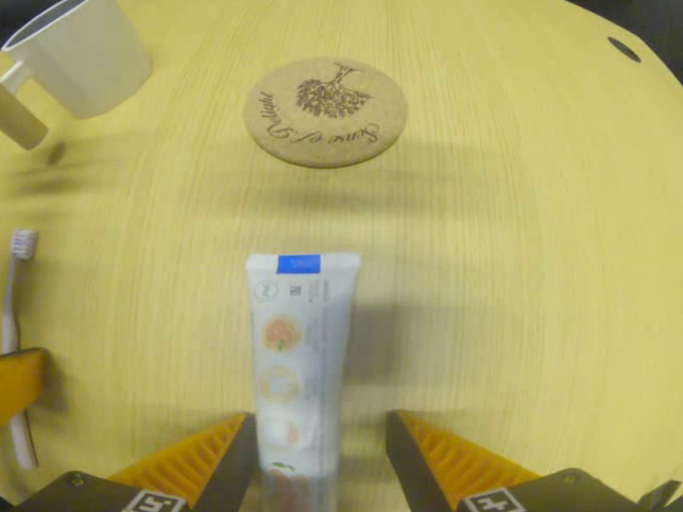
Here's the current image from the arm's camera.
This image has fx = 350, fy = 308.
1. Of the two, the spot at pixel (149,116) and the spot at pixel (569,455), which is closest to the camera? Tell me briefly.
Going with the spot at pixel (569,455).
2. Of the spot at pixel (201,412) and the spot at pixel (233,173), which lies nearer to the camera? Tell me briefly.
It's the spot at pixel (201,412).
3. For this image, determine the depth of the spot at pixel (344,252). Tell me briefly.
Around 15.6 cm.
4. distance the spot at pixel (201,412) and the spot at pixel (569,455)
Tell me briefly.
20.0 cm
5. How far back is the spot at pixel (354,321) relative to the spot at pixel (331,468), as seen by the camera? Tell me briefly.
The spot at pixel (354,321) is 3.8 cm farther back.
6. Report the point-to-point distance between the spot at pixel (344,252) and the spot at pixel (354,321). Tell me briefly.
3.6 cm
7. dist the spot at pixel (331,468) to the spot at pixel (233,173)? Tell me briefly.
Best guess: 16.4 cm.
